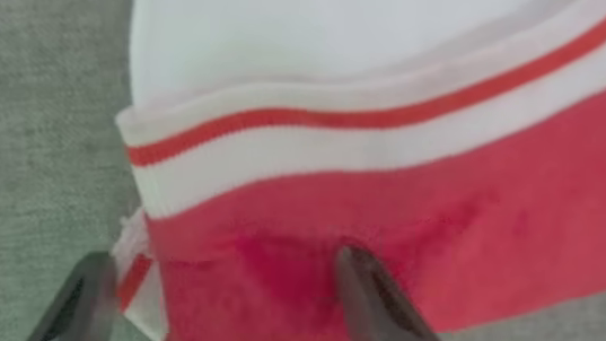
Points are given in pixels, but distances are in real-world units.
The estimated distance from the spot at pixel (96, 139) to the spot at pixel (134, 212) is 1.9 cm.
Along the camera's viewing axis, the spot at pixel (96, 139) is 12.2 cm out.
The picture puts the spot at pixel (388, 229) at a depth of 12.3 cm.
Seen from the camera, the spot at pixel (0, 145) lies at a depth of 12.0 cm.
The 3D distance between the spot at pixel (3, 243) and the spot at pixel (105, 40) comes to 5.3 cm.
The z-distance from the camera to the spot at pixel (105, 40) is 11.9 cm.
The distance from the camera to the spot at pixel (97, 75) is 12.0 cm.
